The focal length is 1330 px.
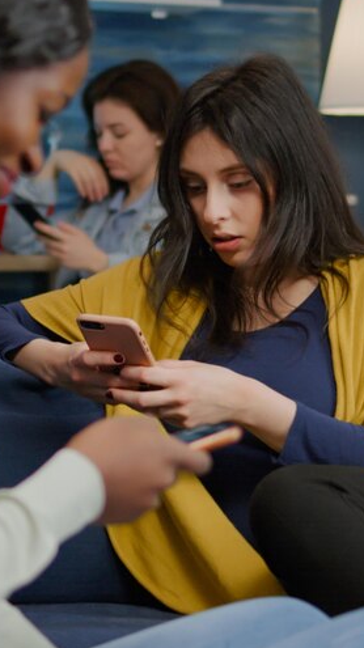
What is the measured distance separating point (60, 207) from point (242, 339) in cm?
265

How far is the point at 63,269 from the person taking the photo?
401 cm

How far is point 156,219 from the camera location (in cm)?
382

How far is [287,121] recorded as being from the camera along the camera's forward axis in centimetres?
192

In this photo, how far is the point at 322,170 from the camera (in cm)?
193

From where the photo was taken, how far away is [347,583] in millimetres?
1514

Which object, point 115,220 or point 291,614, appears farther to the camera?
point 115,220

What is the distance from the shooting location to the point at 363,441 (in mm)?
1710

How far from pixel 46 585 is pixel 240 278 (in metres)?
0.53

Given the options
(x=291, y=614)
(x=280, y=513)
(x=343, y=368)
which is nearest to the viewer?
(x=291, y=614)

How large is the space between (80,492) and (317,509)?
2.75 feet

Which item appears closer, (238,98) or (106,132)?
(238,98)

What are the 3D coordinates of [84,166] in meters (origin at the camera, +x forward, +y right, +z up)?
(4.26, -0.31, 0.50)

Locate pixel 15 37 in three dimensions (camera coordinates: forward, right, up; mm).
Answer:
(737, -93, 160)

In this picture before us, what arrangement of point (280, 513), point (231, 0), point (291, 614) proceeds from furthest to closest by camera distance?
point (231, 0) > point (280, 513) > point (291, 614)

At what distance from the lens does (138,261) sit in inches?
83.1

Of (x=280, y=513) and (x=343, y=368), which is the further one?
(x=343, y=368)

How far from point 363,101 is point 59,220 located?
41.2 inches

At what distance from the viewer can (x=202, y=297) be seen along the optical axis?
2006 mm

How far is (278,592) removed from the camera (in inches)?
67.7

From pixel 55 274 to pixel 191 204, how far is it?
227cm

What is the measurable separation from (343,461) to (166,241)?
1.61 ft

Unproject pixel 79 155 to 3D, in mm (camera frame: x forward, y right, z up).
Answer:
(4382, -340, 558)
